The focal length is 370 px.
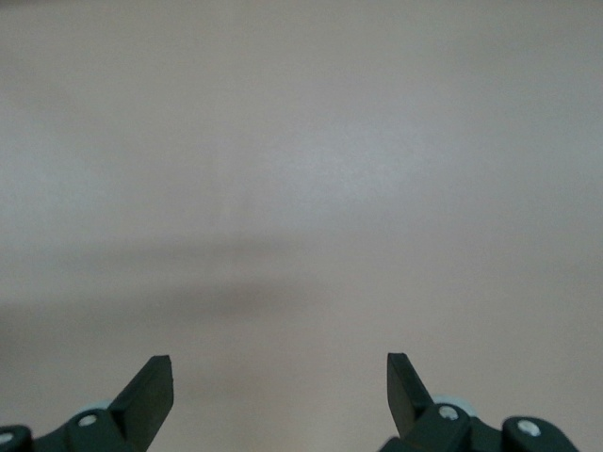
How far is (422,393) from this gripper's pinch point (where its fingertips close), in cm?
6.8

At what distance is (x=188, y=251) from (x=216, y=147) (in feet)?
0.58

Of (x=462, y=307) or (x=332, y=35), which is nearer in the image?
(x=332, y=35)

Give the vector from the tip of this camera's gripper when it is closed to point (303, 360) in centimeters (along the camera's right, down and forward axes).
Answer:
(1.1, 16.7, 45.9)

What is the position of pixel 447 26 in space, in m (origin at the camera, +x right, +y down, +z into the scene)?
(0.228, -0.320, 0.575)

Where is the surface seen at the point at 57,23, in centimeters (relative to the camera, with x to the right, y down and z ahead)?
(-38.4, -32.0, 56.5)

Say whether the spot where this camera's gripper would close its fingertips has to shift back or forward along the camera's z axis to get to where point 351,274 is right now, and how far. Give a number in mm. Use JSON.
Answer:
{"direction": "forward", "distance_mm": 446}

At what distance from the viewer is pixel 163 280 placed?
1.985 feet

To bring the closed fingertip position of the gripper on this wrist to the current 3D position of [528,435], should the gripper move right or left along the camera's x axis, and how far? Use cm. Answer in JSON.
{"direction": "right", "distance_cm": 6.8}

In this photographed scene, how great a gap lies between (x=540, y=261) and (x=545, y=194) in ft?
0.37

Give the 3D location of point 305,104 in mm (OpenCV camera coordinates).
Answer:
(3, -198, 583)

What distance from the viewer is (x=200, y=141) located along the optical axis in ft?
1.92

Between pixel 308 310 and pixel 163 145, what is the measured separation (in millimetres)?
360

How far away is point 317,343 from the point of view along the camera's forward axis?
0.62m

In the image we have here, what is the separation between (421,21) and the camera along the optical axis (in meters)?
0.57

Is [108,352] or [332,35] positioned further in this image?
[108,352]

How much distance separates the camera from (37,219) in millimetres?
592

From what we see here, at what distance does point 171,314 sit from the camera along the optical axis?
24.04 inches

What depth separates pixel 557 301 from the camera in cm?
61.9

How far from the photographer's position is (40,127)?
0.58 m

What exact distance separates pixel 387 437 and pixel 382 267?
0.998ft

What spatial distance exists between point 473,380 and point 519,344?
0.10 meters

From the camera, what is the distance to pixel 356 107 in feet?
1.92

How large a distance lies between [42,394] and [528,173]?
89.9 centimetres

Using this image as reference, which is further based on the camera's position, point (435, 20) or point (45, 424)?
point (45, 424)
